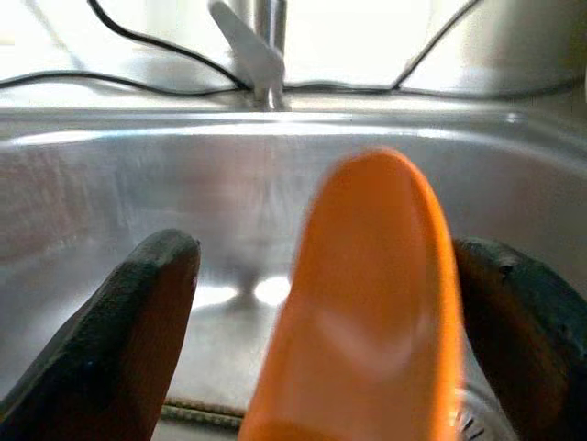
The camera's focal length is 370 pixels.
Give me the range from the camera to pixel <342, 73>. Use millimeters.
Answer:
Its depth is about 395 millimeters.
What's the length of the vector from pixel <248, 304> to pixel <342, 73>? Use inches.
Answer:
The distance is about 10.3 inches.
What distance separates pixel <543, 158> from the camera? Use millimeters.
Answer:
Around 308 millimeters.
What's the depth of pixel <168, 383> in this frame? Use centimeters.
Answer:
7.7 centimeters or so.
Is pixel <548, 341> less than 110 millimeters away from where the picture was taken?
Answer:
Yes.
